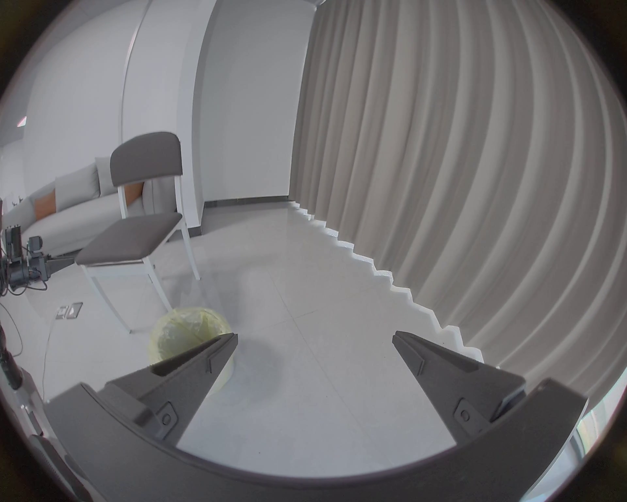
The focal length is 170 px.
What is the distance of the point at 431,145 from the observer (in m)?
0.727

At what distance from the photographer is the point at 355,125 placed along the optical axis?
1.157 meters

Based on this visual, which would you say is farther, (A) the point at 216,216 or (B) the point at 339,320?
(A) the point at 216,216

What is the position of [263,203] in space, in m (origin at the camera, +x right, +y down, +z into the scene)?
(-0.678, -0.659, 2.263)

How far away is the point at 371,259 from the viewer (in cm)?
131.5

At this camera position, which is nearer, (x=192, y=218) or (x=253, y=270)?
(x=253, y=270)

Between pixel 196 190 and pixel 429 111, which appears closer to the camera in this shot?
pixel 429 111

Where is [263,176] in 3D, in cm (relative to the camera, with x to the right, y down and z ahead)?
(-63.9, -96.4, 205.4)

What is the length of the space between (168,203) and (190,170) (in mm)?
357

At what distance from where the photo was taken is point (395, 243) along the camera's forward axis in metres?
1.065

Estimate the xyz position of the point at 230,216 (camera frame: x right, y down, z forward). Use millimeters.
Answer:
(-916, -389, 1771)

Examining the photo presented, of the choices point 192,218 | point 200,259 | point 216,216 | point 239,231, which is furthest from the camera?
point 216,216

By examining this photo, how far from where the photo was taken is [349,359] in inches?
25.33

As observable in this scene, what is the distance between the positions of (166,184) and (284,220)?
118.1cm

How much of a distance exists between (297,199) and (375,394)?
2.167 m

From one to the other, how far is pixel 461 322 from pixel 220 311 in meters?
1.318

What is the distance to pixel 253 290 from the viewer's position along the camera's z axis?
921 mm

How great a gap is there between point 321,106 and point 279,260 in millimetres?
1589

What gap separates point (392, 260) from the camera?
1.132m

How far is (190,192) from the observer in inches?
44.83

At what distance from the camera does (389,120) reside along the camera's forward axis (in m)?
0.845

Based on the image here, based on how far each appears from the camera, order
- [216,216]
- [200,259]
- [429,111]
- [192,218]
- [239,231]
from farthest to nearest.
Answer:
[216,216], [239,231], [192,218], [200,259], [429,111]

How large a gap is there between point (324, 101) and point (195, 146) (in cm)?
127.4
